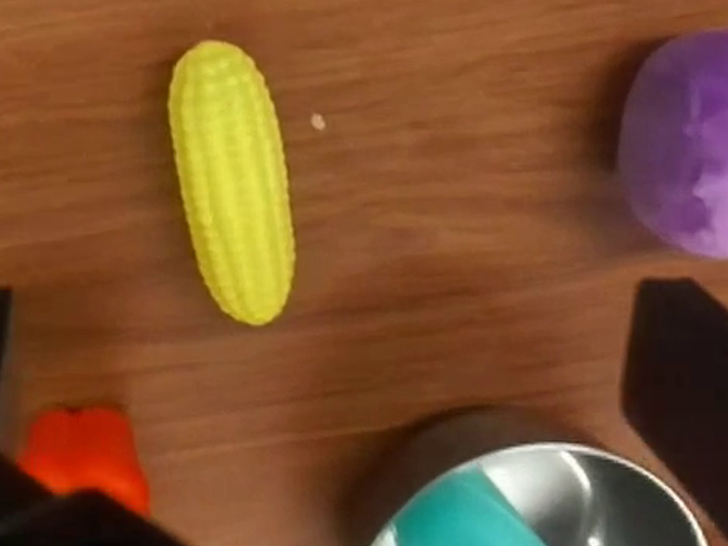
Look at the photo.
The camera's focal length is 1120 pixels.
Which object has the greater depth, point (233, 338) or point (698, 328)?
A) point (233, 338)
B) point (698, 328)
A) point (233, 338)
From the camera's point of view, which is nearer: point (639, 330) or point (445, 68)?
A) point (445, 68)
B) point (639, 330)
B) point (639, 330)
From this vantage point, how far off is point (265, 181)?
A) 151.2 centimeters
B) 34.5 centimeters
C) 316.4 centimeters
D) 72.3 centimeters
B) 34.5 centimeters
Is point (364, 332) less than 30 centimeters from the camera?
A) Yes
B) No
B) No
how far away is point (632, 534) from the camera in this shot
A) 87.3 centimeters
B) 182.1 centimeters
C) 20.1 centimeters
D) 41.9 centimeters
D) 41.9 centimeters
